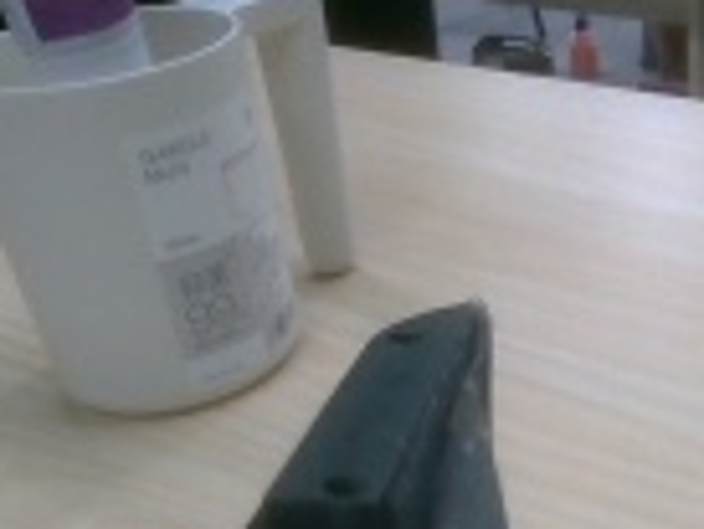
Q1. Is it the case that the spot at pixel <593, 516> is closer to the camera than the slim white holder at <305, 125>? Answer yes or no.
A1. Yes

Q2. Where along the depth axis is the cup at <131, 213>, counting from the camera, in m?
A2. 0.304 m

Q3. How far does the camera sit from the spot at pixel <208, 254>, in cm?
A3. 31.5 cm

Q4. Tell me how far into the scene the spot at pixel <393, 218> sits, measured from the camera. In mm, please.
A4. 439 mm

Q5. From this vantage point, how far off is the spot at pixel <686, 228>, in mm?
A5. 388 mm

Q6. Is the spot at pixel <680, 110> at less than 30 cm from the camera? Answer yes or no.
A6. No

